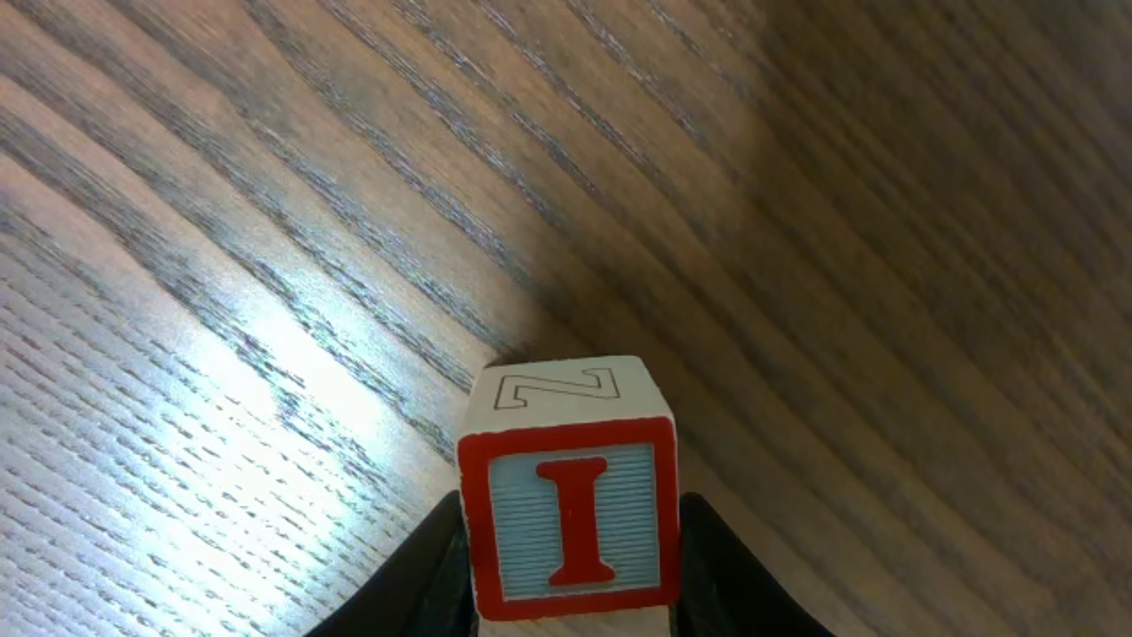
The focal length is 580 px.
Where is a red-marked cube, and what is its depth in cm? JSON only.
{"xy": [568, 436], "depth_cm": 8.0}
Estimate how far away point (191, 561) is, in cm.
11.0
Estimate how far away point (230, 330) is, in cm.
10.2
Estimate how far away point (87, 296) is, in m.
0.10
